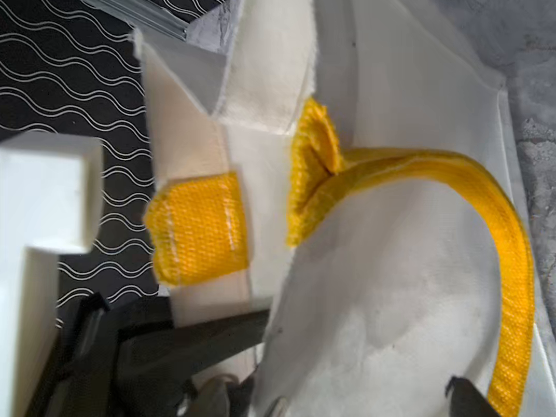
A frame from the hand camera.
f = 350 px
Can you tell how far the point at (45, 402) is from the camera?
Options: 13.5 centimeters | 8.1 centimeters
13.5 centimeters
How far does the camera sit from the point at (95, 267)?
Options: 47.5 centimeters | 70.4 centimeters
70.4 centimeters
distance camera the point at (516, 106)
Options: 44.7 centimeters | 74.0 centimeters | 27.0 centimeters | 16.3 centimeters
27.0 centimeters
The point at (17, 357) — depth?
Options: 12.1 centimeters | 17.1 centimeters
12.1 centimeters
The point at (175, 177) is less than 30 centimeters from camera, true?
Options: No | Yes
Yes
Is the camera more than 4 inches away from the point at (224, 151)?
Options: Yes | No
Yes
